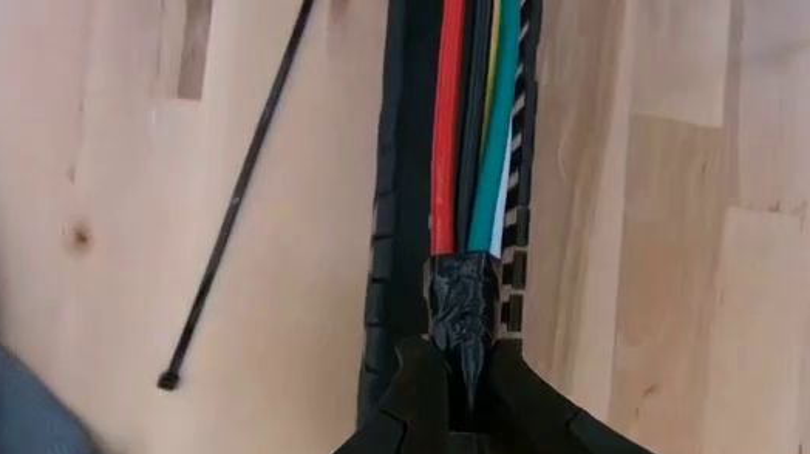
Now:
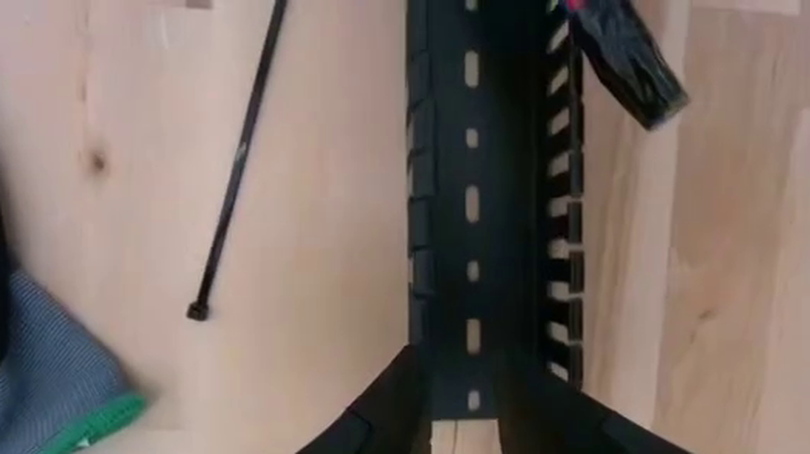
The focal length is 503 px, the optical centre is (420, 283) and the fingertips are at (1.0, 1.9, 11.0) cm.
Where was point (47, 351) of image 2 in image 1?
[15, 421]
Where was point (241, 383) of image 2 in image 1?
[209, 451]
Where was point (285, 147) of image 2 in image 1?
[265, 228]
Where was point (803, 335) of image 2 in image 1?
[735, 410]
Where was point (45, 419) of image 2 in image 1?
out of view
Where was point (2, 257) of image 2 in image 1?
out of view
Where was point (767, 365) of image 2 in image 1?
[705, 437]
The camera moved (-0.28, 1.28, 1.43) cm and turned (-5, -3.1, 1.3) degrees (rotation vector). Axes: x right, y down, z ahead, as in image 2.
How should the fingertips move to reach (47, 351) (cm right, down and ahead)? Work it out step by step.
Same point in image 1: (15, 421)
Lens distortion: small
Without the rotation = (15, 421) rotated by (5, 3.1, -1.3) degrees = (68, 379)
Parallax in y = 379 - 351 = 28 px
Pixels from centre = 379 - 283 = 96 px
Depth = (focal length * move down - pixels from centre * move ahead) / parallax = (503 * 1.28 - 96 * 1.43) / 28 = (643.84 - 137.28) / 28 = 506.56 / 28 = 18.1 cm
Right of the camera: about -13.6 cm
Down from the camera: about 2.5 cm
From the fingertips = (right, down, depth) - fingertips = (-13.6, 2.5, 18.1) - (1.0, 1.9, 11.0) = (-14.6, 0.6, 7.1) cm
Between the fingers? no
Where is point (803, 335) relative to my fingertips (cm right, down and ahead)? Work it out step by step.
Same point in image 1: (735, 410)
Lens distortion: small
Without the rotation = (735, 410) rotated by (5, 3.1, -1.3) degrees = (771, 360)
Parallax in x = 771 - 803 = -32 px
Pixels from centre = 771 - 420 = 351 px
Depth = (focal length * move right - pixels from centre * move ahead) / parallax = (503 * (-0.28) - 351 * 1.43) / (-32) = (-140.84 - 501.93) / (-32) = -642.77 / (-32) = 20.1 cm
Right of the camera: about 15.5 cm
Down from the camera: about 2.1 cm
From the fingertips = (right, down, depth) - fingertips = (15.5, 2.1, 20.1) - (1.0, 1.9, 11.0) = (14.5, 0.2, 9.1) cm
Between the fingers? no
